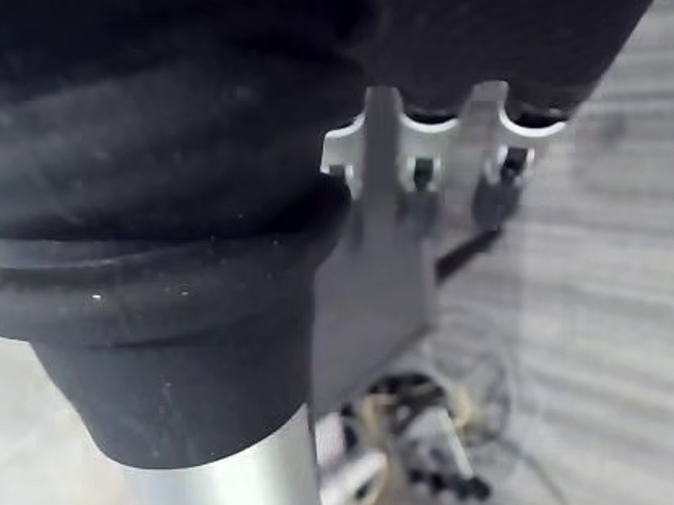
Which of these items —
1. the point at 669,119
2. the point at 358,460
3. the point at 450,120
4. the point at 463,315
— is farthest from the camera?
the point at 358,460

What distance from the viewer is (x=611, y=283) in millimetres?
659

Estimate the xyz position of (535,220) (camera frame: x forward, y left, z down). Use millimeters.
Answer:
(710, -293, -48)

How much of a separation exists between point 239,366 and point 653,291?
710 millimetres

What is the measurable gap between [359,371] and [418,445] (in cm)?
55.8

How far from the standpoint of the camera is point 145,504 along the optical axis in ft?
0.246

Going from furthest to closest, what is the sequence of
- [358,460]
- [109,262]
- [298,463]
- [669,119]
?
[358,460]
[669,119]
[298,463]
[109,262]

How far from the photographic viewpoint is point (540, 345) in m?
0.780

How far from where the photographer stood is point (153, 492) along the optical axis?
0.236ft

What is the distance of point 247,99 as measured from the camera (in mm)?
53

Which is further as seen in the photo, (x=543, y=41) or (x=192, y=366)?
(x=543, y=41)

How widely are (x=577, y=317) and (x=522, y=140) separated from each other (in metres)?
0.657

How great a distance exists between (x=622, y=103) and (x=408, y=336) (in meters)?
0.387

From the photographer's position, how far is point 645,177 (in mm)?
585

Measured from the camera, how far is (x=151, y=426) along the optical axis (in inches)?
2.58

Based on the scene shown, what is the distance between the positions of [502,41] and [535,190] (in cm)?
65.7

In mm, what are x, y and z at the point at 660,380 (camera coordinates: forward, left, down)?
(658, -467, 185)

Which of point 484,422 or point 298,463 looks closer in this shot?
point 298,463

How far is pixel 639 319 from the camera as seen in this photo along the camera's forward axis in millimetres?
649

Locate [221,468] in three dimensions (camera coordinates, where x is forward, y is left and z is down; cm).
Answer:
(7.0, 1.7, 3.1)

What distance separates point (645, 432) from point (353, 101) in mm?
847

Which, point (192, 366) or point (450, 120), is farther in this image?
point (450, 120)

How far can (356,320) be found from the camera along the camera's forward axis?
556mm
